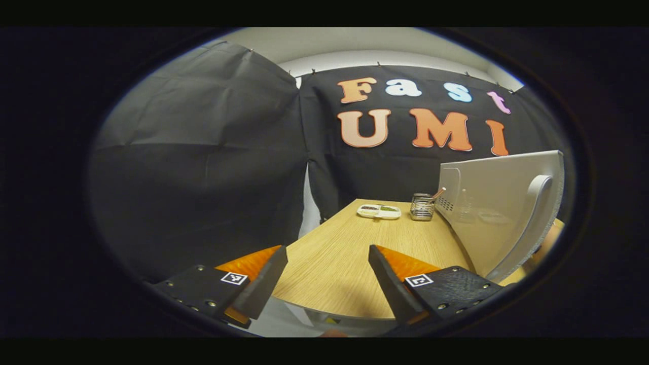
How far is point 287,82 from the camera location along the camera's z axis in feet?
2.960

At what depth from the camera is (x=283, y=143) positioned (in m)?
0.909

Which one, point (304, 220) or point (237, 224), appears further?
point (304, 220)

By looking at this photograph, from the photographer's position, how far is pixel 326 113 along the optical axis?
102.0 centimetres

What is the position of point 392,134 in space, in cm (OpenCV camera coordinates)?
(39.1, -34.6, 85.6)

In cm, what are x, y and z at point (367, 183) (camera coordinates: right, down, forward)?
(25.5, -1.7, 97.3)

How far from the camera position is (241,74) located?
56.3cm

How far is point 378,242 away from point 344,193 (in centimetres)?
72.2

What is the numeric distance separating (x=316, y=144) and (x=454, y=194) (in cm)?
90.8

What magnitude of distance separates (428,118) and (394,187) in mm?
533

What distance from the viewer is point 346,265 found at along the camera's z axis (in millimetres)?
263

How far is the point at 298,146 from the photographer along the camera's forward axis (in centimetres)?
104.3

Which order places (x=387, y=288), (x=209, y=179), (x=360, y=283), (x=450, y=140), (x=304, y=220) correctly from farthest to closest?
(x=304, y=220) > (x=450, y=140) > (x=209, y=179) > (x=360, y=283) > (x=387, y=288)

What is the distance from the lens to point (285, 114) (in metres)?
0.914

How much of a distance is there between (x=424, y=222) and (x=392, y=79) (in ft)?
3.310

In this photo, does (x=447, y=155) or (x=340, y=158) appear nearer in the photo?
(x=447, y=155)

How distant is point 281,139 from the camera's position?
891 millimetres

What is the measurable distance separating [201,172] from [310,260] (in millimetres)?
535

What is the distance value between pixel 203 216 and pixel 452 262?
787mm

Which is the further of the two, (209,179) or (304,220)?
(304,220)

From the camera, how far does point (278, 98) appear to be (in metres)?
0.836

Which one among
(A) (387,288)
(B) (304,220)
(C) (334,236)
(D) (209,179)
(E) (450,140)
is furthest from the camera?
(B) (304,220)

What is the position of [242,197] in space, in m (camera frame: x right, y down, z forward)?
(-0.383, 0.064, 0.673)
